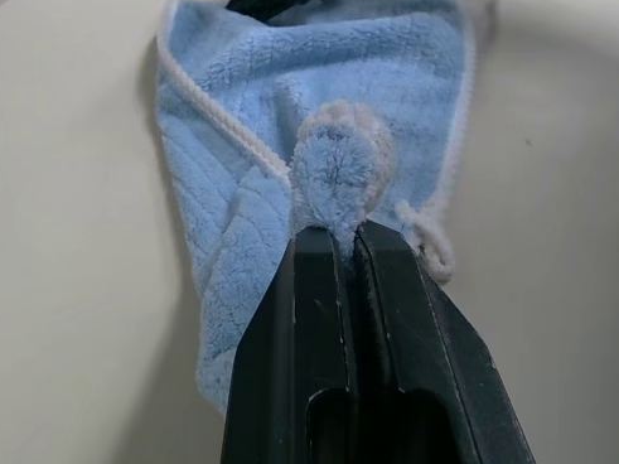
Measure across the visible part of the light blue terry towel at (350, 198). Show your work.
Physical size ≈ 12.8 cm
Edge pixels: (180, 207), (449, 193)
Apparent size = √((449 − 180)² + (207 − 193)²) = 269 px
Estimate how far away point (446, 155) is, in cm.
24.5
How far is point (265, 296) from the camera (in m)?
0.072
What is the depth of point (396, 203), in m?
0.220
